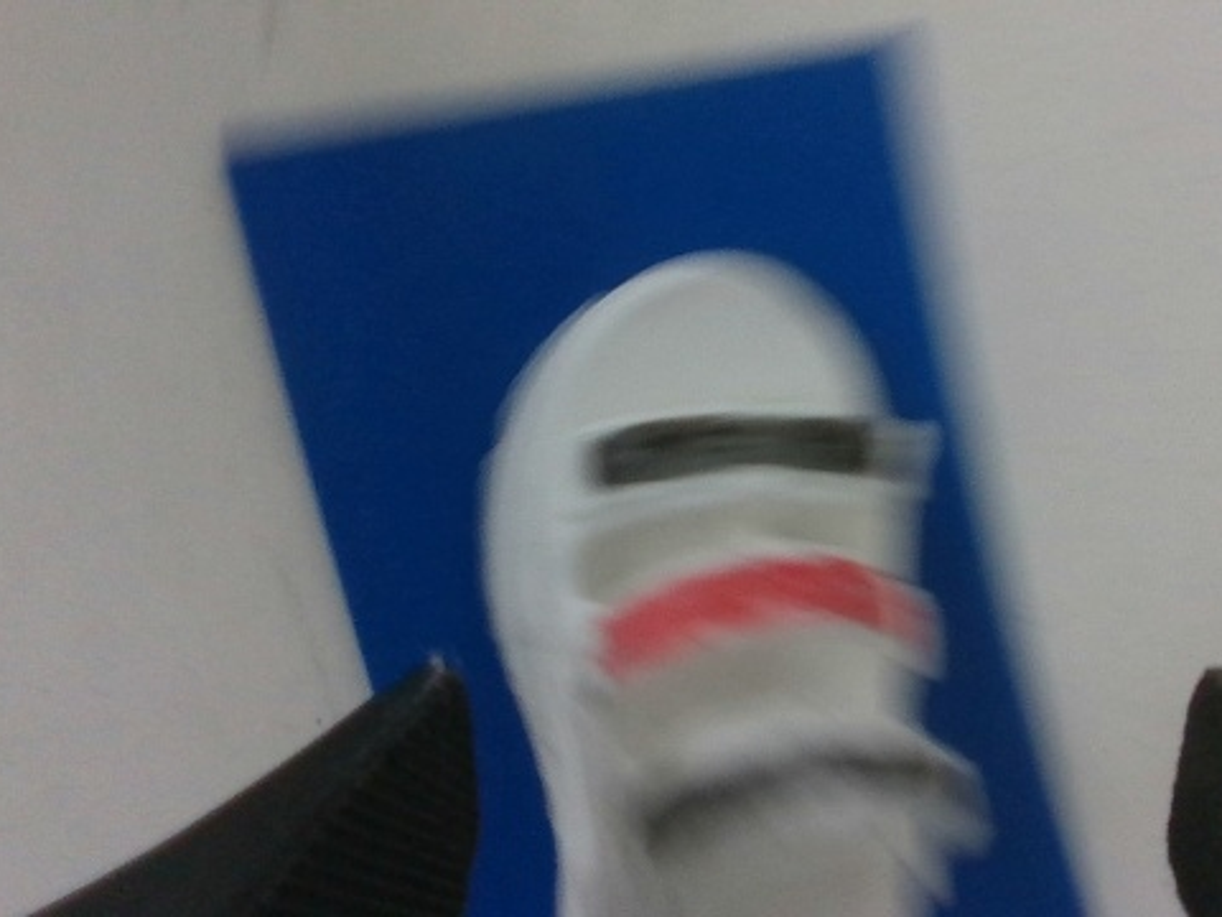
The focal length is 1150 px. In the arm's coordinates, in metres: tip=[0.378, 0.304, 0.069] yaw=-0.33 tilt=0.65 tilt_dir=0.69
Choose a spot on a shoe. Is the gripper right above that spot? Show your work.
Shoe: pixel (714, 434)
Going straight down, the gripper lands at: (725, 760)
Gap right in the image: about 0.002 m
Gap up in the image: about 0.045 m
Image right, in the arm's axes = (cos(yaw), sin(yaw)) = (cos(-0.33), sin(-0.33)) = (0.946, -0.324)
Image up, in the arm's axes = (-sin(yaw), cos(yaw)) = (0.324, 0.946)
Move = gap right * image right + gap up * image up = 0.002 * (0.946, -0.324) + 0.045 * (0.324, 0.946) = (0.016, 0.042) m
Goal = tip + move = (0.378, 0.304) + (0.016, 0.042) = (0.394, 0.346) m
Distance to move = sqrt(0.016^2 + 0.042^2) = 0.045 m
Lined up (within 0.02 m)? 0.045 >= 0.02, so no
